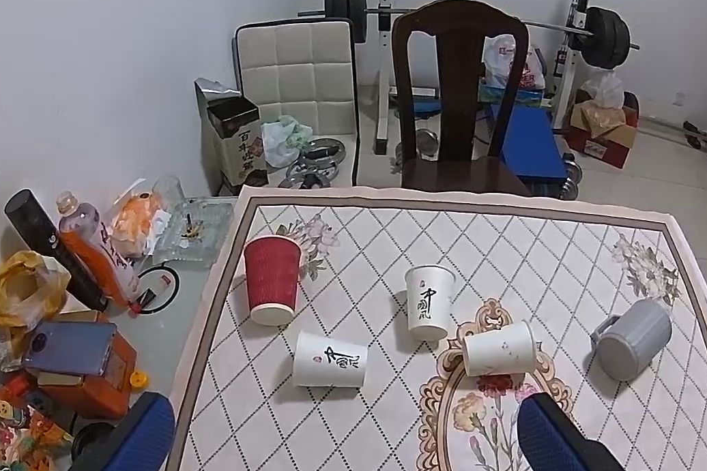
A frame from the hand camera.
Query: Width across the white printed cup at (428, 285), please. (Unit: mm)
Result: That'd be about 60 millimetres.
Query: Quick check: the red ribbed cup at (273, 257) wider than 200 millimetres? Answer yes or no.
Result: no
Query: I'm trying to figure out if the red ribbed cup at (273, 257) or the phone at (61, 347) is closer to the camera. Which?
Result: It looks like the phone is nearer.
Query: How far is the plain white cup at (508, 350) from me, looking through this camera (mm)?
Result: Close to 488 millimetres.
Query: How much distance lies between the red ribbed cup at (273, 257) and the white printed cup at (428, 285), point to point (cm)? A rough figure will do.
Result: About 22 centimetres apart.
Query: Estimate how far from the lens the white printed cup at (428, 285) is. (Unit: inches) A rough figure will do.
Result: About 22 inches from the camera.
